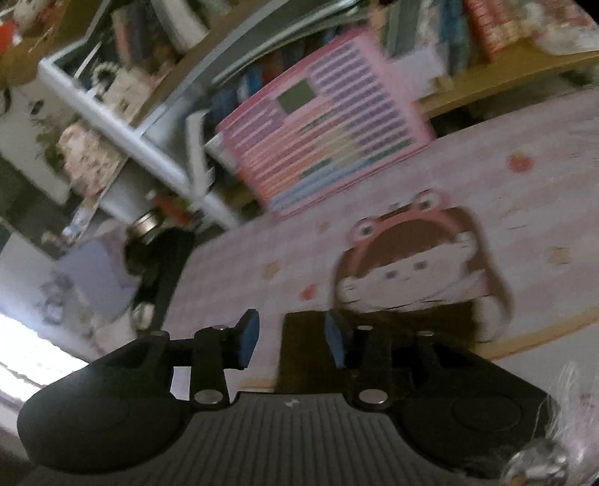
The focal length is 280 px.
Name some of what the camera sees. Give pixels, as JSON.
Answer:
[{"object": "garment", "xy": [449, 322]}]

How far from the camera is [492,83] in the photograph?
0.29m

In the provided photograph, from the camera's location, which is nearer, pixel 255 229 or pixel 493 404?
pixel 493 404

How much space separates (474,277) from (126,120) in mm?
610

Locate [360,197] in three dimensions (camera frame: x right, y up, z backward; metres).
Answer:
(0.107, 0.078, -0.408)

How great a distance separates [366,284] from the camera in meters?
0.32

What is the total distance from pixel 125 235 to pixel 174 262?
0.20 m

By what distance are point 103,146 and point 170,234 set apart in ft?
1.07

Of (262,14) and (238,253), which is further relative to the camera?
(238,253)

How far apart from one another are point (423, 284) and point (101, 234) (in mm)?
803

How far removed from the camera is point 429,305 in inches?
9.90

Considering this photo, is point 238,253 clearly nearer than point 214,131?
No

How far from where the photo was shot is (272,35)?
0.32 meters

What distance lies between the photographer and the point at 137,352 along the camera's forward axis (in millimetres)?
74

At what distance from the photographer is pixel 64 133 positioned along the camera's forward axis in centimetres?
44.7

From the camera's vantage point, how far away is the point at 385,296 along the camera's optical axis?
0.29 metres

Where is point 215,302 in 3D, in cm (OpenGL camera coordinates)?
(-14.0, -10.0, -51.4)

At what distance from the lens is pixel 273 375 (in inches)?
13.01
